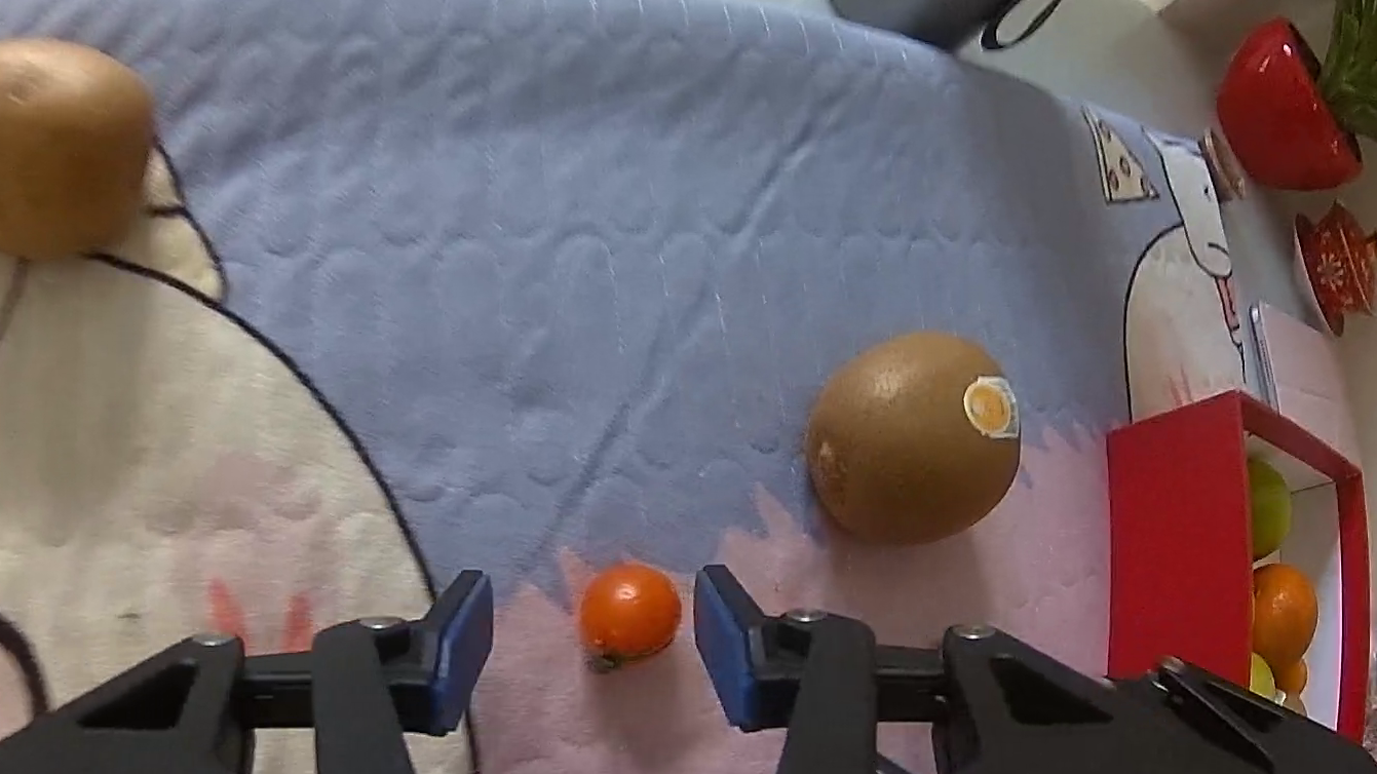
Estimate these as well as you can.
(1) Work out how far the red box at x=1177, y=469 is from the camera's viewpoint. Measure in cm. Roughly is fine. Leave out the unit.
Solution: 23
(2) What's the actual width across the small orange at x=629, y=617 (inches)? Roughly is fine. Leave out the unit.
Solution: 1
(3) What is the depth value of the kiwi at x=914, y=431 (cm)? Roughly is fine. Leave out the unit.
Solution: 18
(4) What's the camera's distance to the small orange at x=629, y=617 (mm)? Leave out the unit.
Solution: 172
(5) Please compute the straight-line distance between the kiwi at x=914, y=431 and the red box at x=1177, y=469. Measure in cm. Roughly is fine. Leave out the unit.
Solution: 15
